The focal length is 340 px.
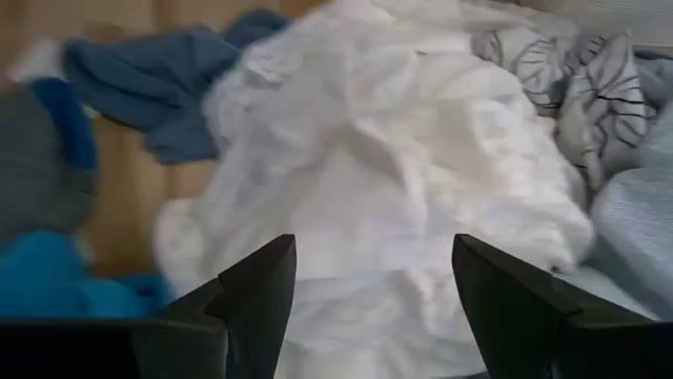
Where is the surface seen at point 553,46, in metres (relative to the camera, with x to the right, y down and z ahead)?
(0.163, -0.109, 0.256)

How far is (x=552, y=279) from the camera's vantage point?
0.07m

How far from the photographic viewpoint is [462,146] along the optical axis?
0.17 meters

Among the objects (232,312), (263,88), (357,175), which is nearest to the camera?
(232,312)

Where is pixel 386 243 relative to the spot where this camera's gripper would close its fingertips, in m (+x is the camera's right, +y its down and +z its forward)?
(0.010, 0.004, 0.039)

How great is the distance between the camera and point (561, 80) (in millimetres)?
254

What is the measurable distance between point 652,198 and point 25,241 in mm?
352

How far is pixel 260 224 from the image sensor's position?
0.585ft

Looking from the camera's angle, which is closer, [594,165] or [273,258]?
[273,258]

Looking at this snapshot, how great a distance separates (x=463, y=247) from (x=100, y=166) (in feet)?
0.73

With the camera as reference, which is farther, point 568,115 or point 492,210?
point 568,115

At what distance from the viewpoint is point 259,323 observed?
0.242 feet

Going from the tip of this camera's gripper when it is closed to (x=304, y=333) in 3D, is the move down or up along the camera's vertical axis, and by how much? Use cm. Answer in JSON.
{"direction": "down", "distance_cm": 5.3}

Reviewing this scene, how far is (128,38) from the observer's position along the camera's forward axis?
0.23 metres

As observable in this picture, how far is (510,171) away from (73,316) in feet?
0.75

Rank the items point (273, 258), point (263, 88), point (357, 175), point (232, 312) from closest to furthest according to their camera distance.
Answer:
point (232, 312) → point (273, 258) → point (357, 175) → point (263, 88)

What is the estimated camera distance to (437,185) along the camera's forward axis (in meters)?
0.16

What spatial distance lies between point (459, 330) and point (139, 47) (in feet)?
0.82

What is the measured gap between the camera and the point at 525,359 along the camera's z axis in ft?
0.23

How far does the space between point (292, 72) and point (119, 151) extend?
12.4 cm

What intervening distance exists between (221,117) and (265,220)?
8.8 cm

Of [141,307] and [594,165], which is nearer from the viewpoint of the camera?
[141,307]

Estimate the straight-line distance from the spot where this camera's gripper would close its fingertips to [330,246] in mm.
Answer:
45

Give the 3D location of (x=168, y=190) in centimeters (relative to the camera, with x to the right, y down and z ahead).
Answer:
(-11.3, -0.1, 22.5)

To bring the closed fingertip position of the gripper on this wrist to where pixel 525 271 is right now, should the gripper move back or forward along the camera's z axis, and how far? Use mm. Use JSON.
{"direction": "back", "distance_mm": 33}

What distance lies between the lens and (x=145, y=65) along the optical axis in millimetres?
211

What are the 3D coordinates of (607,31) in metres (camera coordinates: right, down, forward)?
(0.222, -0.132, 0.279)
